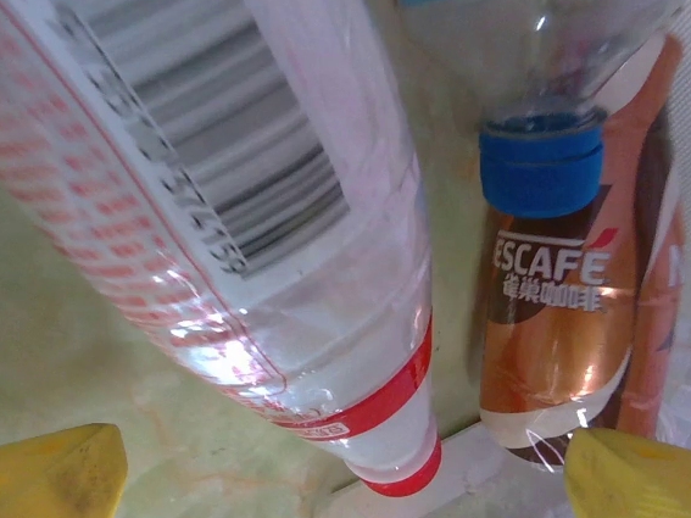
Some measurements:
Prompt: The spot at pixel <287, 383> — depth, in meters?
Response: 0.079 meters

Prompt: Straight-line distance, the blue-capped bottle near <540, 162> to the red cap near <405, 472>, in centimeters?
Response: 9.1 centimeters

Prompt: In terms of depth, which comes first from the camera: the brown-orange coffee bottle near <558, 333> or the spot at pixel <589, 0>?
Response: the spot at pixel <589, 0>

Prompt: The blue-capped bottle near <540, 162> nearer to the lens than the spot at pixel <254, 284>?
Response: nope

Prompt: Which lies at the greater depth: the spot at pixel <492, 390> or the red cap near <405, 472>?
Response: the spot at pixel <492, 390>

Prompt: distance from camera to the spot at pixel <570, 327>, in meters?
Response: 0.143 meters

